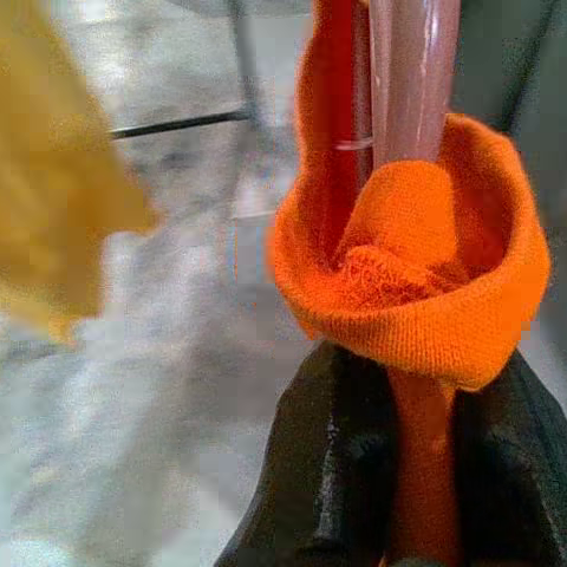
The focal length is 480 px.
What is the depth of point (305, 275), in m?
0.070
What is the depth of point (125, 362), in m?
0.744
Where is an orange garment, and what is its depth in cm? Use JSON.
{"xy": [419, 272], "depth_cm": 6.7}
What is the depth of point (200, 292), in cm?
80.8
